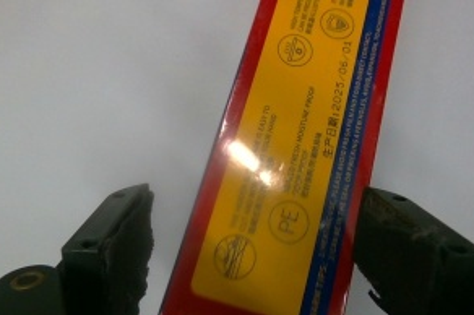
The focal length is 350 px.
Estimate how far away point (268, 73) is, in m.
0.12
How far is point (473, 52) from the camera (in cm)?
19.0
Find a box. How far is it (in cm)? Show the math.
Pixel: (281, 181)
Edge pixels: (203, 182), (357, 211)
Size in the image = sqrt((357 - 203)^2 + (211 - 182)^2) = 157 px
True size ≈ 4.6 cm
Depth = focal length * true size / size in the image = 350 * 4.6 / 157 = 10.3 cm
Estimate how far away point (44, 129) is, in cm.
17.6
